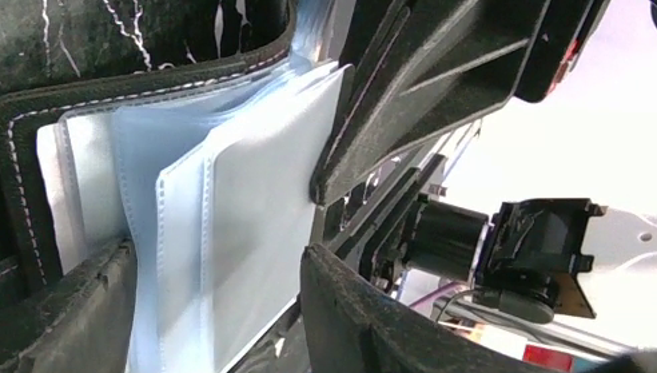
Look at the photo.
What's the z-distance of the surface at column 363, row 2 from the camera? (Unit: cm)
16.3 cm
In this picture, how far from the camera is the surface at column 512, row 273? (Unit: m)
0.461 m
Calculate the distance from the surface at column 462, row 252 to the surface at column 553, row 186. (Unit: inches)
12.9 in
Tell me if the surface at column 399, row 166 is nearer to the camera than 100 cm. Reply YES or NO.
YES
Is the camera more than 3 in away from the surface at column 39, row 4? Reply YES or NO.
YES
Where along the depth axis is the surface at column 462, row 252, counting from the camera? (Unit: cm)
48.8 cm
